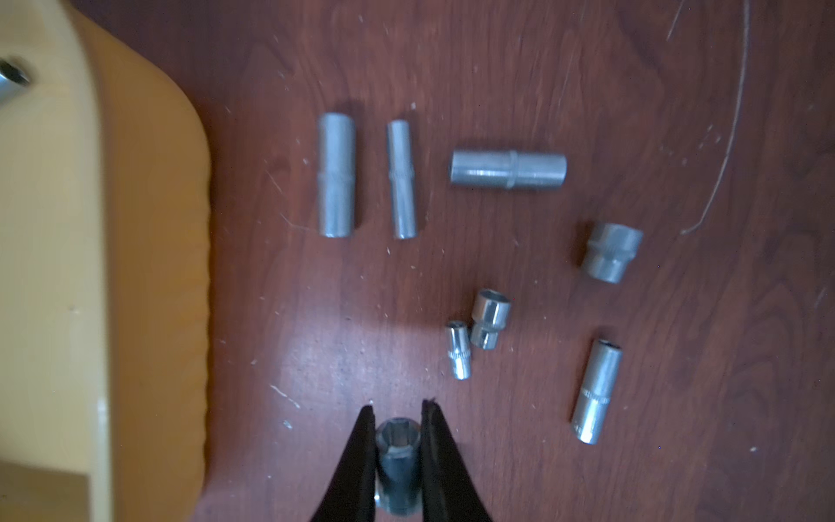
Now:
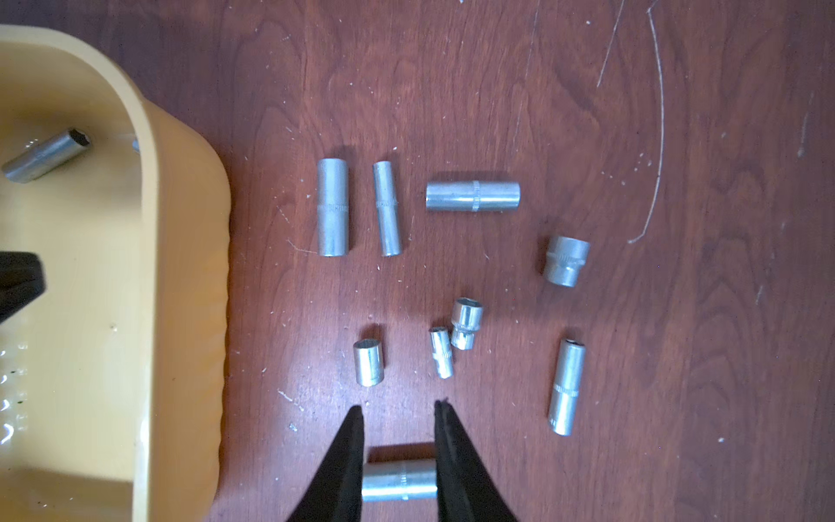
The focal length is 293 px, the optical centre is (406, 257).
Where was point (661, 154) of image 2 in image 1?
[733, 128]
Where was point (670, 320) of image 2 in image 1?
[717, 322]
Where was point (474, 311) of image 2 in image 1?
[500, 306]
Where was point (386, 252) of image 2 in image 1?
[399, 233]
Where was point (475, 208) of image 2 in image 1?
[509, 184]
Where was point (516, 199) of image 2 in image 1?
[560, 176]
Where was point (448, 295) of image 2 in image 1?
[468, 285]
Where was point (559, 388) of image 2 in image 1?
[587, 393]
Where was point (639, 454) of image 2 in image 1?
[665, 461]
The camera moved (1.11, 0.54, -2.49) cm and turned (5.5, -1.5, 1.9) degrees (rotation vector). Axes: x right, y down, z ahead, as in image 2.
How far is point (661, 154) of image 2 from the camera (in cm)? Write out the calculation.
Match in image 1: (733, 128)
Lens distortion: small
Corrected for the turn = (733, 128) rotated by (-5.5, 1.5, -1.9) degrees = (733, 146)
Disparity in x = 733 − 661 = 72 px
Pixels from centre = 733 − 406 = 327 px
Depth = (focal length × move right − pixels from centre × move ahead) ÷ disparity = (293 × 1.11 − 327 × (-2.49)) ÷ 72 = (325.23 − (-814.23)) ÷ 72 = 1139.46 ÷ 72 = 15.8 cm
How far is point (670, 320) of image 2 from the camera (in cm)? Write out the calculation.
Match in image 1: (717, 322)
Lens distortion: small
Corrected for the turn = (717, 322) rotated by (-5.5, 1.5, -1.9) degrees = (745, 343)
Disparity in x = 745 − 670 = 75 px
Pixels from centre = 745 − 406 = 339 px
Depth = (focal length × move right − pixels from centre × move ahead) ÷ disparity = (293 × 1.11 − 339 × (-2.49)) ÷ 75 = (325.23 − (-844.11)) ÷ 75 = 1169.34 ÷ 75 = 15.6 cm
